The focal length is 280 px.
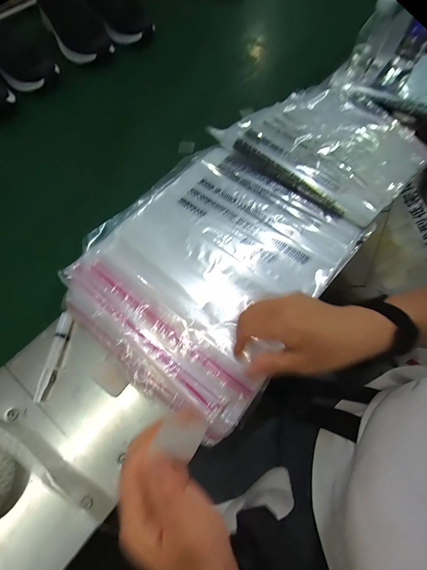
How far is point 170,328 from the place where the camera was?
1.153 feet

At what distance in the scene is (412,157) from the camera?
0.495 meters

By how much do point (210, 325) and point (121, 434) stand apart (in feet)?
0.602

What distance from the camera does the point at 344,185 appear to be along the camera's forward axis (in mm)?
425

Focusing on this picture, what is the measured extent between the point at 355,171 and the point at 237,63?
1109 mm

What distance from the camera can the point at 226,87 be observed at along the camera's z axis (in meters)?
1.348

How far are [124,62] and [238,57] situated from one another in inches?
29.30

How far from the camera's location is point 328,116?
52.0 cm

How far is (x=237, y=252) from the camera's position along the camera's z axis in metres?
0.390

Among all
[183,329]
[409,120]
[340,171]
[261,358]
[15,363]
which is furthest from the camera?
[409,120]

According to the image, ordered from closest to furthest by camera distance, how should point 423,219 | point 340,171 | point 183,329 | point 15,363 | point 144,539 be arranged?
point 144,539 < point 183,329 < point 15,363 < point 340,171 < point 423,219

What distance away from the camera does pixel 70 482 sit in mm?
346

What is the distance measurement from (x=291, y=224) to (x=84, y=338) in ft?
1.148

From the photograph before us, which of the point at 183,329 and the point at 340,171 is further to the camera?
the point at 340,171

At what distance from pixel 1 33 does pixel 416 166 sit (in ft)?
3.078

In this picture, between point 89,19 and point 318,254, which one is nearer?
point 318,254

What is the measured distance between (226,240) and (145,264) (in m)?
0.121

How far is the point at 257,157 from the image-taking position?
1.498 feet

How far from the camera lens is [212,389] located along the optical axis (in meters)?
0.335

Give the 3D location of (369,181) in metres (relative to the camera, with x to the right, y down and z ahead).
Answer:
(0.257, -0.171, 0.455)

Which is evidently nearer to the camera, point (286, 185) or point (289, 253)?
point (289, 253)

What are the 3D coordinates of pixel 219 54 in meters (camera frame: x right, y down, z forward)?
(0.026, -1.052, 1.262)

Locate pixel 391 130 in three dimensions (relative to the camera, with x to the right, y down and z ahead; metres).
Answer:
(0.339, -0.293, 0.525)
